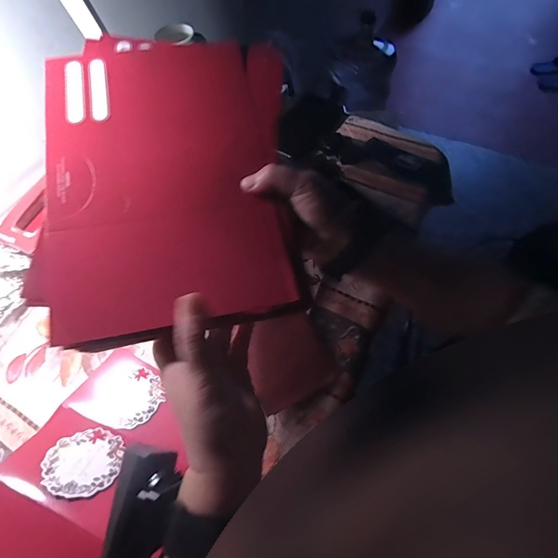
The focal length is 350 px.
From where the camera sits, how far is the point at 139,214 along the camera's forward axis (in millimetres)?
275

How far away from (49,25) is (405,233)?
608 millimetres

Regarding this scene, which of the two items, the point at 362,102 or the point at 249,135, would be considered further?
the point at 362,102

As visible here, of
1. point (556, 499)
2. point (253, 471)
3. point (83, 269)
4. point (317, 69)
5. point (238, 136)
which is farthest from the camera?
point (317, 69)

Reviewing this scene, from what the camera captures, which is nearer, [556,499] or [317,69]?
[556,499]

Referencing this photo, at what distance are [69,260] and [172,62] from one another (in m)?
0.212

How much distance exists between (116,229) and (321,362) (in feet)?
0.874

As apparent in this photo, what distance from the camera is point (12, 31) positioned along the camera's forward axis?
1.662ft

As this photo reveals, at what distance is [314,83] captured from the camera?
5.106ft

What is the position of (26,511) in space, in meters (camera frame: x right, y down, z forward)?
(-0.215, 0.198, 0.299)

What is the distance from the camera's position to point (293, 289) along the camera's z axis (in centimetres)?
25.8

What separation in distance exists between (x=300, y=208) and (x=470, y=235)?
1.164m

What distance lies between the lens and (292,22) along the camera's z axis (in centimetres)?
136.3

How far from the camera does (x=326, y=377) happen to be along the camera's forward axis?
1.350 ft

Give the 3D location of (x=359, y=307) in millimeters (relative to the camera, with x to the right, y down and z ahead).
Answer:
(102, 37, 448)

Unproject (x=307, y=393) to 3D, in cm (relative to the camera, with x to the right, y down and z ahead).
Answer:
(3.3, 13.2, 40.6)

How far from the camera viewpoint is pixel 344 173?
563 mm

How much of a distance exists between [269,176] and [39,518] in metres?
0.344

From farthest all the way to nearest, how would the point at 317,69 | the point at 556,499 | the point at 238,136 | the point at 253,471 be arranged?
the point at 317,69, the point at 556,499, the point at 238,136, the point at 253,471

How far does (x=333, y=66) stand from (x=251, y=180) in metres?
1.478

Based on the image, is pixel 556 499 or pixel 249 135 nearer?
pixel 249 135

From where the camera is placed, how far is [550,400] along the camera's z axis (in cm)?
36.1

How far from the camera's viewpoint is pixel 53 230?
0.862ft
